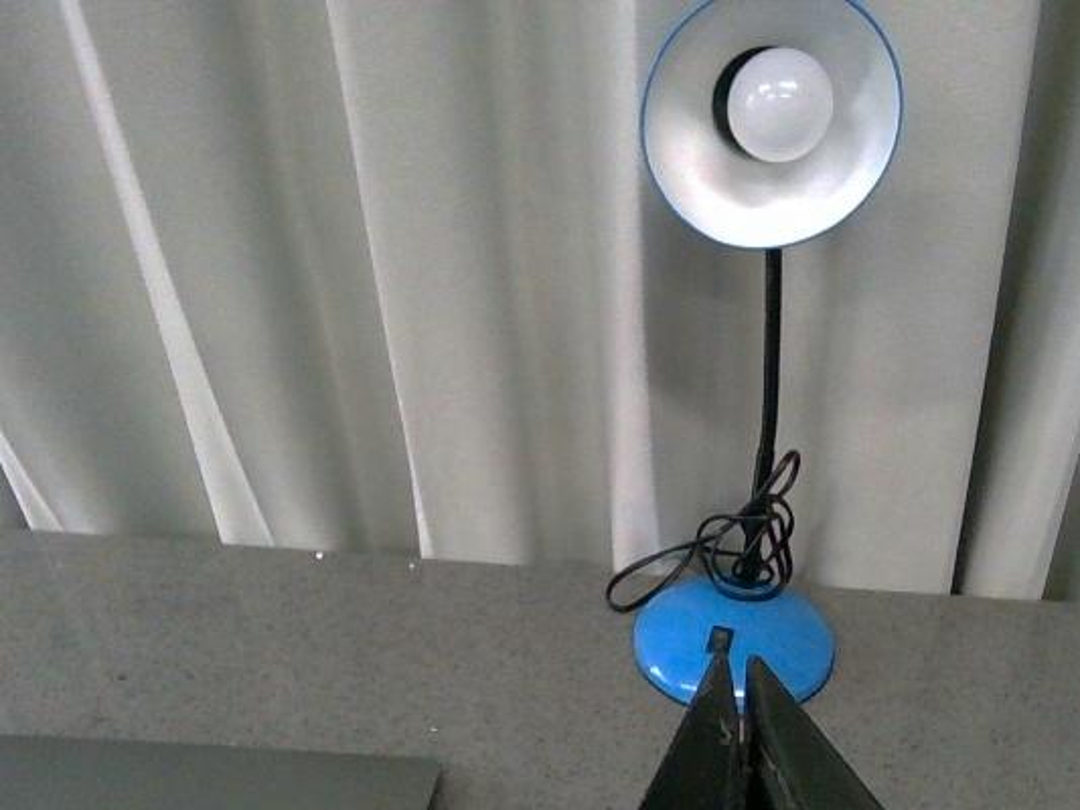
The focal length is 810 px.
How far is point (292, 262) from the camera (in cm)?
57.9
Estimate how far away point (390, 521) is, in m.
0.681
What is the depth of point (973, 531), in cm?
60.6
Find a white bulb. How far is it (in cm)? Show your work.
Location: (781, 92)
Edge pixels: (728, 105), (831, 105)
Size in pixels = 831 − 728 = 103 px
Real size ≈ 4.6 cm
Depth = focal length × real size ÷ size in pixels = 810 × 4.6 ÷ 103 = 36.2 cm
